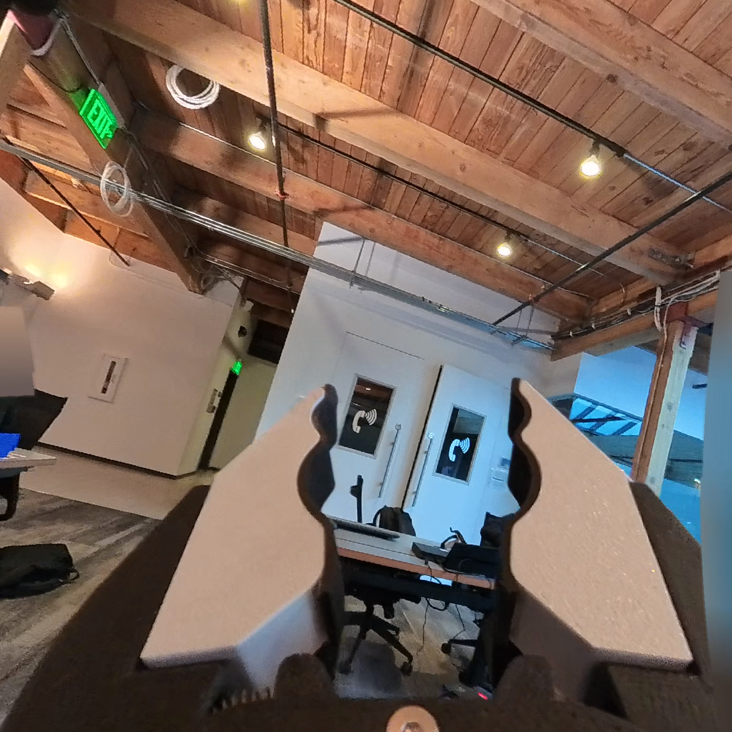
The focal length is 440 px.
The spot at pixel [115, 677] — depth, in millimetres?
roughly 60 millimetres
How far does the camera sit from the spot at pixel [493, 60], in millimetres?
roughly 2694 millimetres
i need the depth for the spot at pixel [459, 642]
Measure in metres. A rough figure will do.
roughly 2.73 metres
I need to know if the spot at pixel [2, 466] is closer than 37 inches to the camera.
no
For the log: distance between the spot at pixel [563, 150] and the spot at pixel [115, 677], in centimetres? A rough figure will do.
roughly 364 centimetres
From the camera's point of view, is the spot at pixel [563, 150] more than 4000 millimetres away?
no
